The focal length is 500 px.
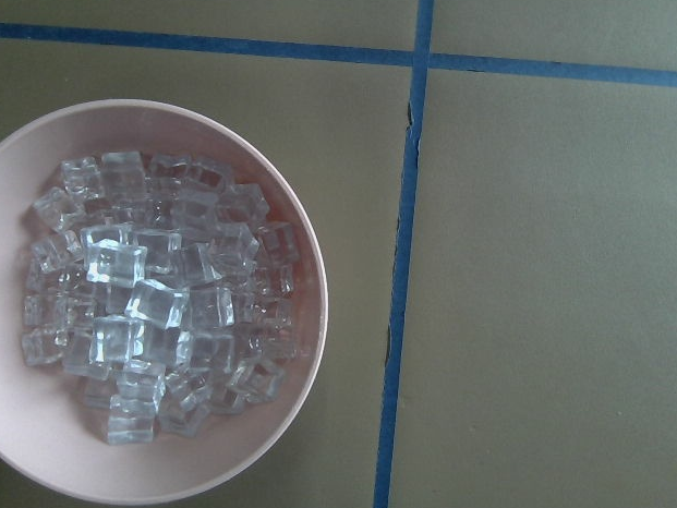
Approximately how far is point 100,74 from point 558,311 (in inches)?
13.73

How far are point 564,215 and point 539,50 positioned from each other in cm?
11.0

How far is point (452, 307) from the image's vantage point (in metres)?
0.339

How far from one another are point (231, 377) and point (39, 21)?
0.278 metres

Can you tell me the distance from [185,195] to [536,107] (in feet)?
0.762

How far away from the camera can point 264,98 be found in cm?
33.9

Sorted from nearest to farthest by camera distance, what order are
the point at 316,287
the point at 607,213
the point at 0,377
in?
the point at 316,287, the point at 0,377, the point at 607,213

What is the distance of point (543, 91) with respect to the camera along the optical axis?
0.333 meters

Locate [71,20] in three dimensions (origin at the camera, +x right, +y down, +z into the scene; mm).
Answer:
(-183, -160, 343)

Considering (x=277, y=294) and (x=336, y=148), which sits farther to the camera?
(x=336, y=148)

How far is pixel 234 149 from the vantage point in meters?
0.262

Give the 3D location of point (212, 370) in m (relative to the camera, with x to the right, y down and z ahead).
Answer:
(-0.073, 0.067, 0.292)

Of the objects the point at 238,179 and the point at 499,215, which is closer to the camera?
the point at 238,179

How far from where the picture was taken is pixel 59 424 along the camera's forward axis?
0.289m

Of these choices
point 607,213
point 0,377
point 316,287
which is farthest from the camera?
point 607,213

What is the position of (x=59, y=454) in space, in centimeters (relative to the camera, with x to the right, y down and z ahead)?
(-15.2, 10.9, 27.4)

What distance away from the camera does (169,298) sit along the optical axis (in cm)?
28.2

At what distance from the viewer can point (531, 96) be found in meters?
0.333

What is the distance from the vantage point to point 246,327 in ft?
0.968

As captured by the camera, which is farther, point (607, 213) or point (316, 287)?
point (607, 213)

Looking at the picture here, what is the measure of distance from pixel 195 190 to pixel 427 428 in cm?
21.7

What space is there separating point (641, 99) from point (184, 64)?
305mm

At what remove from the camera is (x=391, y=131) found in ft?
1.105
